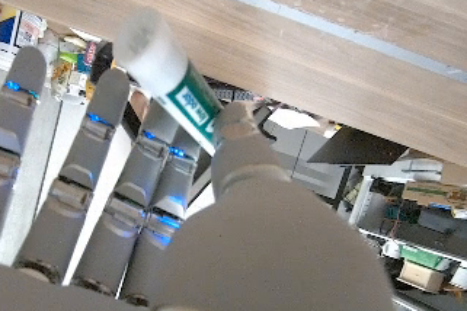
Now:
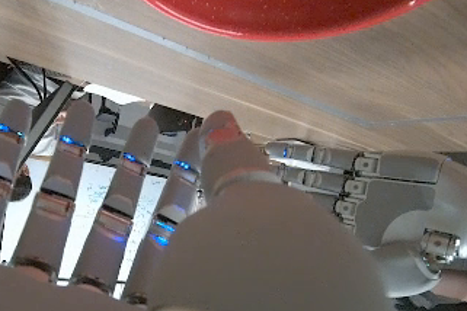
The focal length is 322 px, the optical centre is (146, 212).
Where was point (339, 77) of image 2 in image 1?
out of view
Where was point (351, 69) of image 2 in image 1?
out of view
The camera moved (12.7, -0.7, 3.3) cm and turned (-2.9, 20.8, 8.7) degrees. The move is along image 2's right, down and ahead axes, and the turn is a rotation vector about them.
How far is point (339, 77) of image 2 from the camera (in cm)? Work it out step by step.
Same point in image 1: out of view, so can't triangulate
Depth ≈ 38.7 cm
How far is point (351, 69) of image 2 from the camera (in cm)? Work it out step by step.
Same point in image 1: out of view, so can't triangulate
Depth ≈ 35.8 cm
